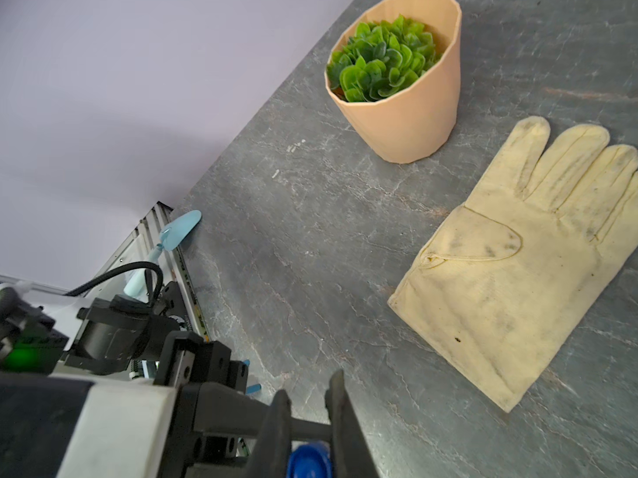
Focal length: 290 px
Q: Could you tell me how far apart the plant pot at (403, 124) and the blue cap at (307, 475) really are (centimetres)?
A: Roughly 29.5 centimetres in a straight line.
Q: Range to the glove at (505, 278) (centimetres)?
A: The camera is 27.6 centimetres from the glove at (505, 278).
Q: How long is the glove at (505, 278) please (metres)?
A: About 0.231 metres.
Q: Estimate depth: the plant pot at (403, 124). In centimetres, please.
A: Around 29.9 centimetres.
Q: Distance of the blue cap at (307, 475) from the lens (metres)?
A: It's 0.077 metres away.
